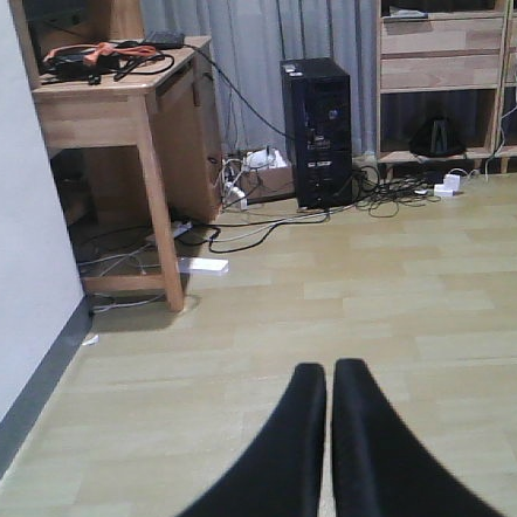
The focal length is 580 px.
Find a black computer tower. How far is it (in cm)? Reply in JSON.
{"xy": [316, 130], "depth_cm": 249.6}
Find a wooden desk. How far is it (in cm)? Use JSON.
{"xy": [115, 98], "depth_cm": 161.0}
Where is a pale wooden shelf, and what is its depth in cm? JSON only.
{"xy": [448, 70], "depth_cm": 270.0}
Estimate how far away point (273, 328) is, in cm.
179.3
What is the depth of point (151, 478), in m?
1.278
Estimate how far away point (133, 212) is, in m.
2.547
